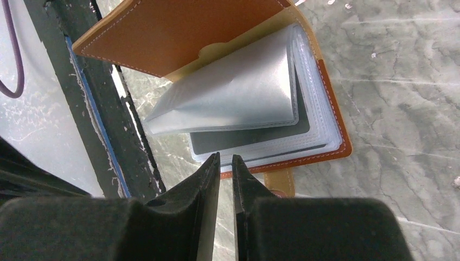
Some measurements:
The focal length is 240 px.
Distance of the brown card holder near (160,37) from the lens? Answer in centimetres. Answer: 12.0
Q: lateral offset of the brown card holder from the end effector's fingertips. Answer in centimetres. Count right as positive. Answer: -3.2
